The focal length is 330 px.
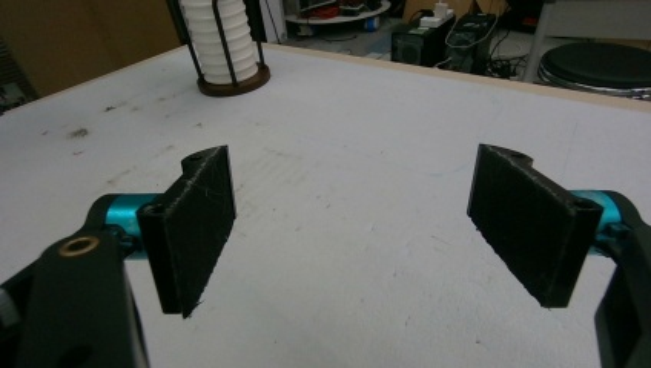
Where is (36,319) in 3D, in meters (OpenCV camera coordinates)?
(-0.043, 0.020, 0.049)

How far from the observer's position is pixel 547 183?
0.082 metres

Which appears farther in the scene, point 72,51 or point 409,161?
point 72,51

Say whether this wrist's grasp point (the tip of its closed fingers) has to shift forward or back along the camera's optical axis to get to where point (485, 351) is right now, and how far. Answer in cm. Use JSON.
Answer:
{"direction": "forward", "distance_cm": 6.2}

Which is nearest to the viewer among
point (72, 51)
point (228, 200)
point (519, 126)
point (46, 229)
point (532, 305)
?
point (228, 200)

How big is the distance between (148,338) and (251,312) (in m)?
0.062

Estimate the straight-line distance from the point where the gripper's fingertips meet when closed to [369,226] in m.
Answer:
0.142

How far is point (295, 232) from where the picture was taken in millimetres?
252

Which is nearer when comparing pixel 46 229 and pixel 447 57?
pixel 46 229

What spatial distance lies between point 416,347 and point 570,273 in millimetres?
124

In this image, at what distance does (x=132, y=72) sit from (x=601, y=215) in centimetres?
67.3

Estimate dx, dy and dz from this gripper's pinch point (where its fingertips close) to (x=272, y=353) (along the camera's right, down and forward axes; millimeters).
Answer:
(-38, 88, 72)

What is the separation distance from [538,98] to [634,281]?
37.5 cm

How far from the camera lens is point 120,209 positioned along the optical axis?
0.269ft

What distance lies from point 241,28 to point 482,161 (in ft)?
1.372

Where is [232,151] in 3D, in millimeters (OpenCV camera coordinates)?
(-97, -34, 349)

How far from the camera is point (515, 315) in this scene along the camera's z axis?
7.39 inches

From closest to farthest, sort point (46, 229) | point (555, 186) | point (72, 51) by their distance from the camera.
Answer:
point (555, 186), point (46, 229), point (72, 51)

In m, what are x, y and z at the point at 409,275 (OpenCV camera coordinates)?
(0.054, 0.059, 0.214)

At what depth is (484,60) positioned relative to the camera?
5.519ft

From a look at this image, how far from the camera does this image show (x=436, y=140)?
328mm

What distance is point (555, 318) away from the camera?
18.4 centimetres

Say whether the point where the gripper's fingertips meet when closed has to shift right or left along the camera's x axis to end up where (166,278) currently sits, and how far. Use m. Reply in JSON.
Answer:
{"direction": "left", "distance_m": 0.044}

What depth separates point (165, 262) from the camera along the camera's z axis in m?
0.072

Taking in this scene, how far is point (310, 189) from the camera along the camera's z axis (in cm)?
28.9

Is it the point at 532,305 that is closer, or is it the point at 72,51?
the point at 532,305
